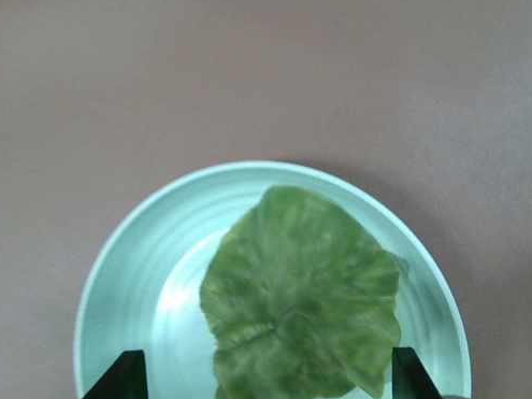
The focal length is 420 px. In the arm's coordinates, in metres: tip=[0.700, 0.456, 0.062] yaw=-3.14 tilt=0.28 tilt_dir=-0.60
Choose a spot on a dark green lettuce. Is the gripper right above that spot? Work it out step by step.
Dark green lettuce: pixel (302, 315)
Going straight down, the gripper lands at: (292, 331)
Offset right in the image ≈ 0.005 m
Offset up in the image ≈ 0.007 m
Image right, in the arm's axes = (cos(yaw), sin(yaw)) = (cos(-3.14), sin(-3.14)) = (-1.000, -0.002)
Image up, in the arm's axes = (-sin(yaw), cos(yaw)) = (0.002, -1.000)
Move = offset right × image right + offset up × image up = 0.005 × (-1.000, -0.002) + 0.007 × (0.002, -1.000) = (-0.005, -0.007) m
Target = tip + move = (0.700, 0.456) + (-0.005, -0.007) = (0.695, 0.449) m
Length of the move = √((-0.005)² + (-0.007)²) = 0.009 m
Lined up (within 0.02 m)? 0.009 < 0.02, so yes
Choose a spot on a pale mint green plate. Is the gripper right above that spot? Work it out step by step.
Pale mint green plate: pixel (134, 266)
Going straight down, the gripper lands at: (292, 331)
Offset right in the image ≈ -0.088 m
Offset up in the image ≈ 0.029 m
Image right, in the arm's axes = (cos(yaw), sin(yaw)) = (cos(-3.14), sin(-3.14)) = (-1.000, -0.002)
Image up, in the arm's axes = (-sin(yaw), cos(yaw)) = (0.002, -1.000)
Move = offset right × image right + offset up × image up = -0.088 × (-1.000, -0.002) + 0.029 × (0.002, -1.000) = (0.088, -0.029) m
Target = tip + move = (0.700, 0.456) + (0.088, -0.029) = (0.788, 0.427) m
Length of the move = √(0.088² + (-0.029)²) = 0.093 m
Lined up (within 0.02 m)? 0.093 ≥ 0.02, so no
